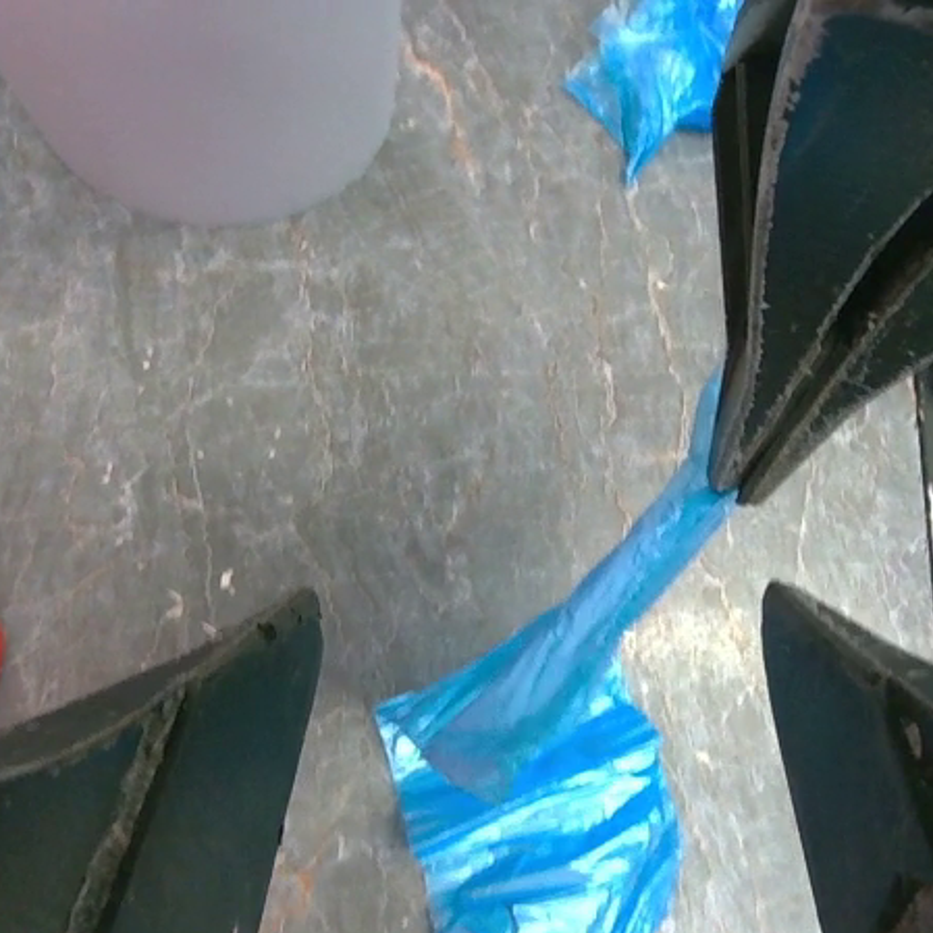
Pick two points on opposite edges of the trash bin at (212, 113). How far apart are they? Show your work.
Actual span ≈ 17.1 cm
Edges: (30, 112), (389, 112)
Span in the image = 389 - 30 = 359 px
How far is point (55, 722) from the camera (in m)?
0.086
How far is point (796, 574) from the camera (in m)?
0.416
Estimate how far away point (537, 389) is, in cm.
42.7
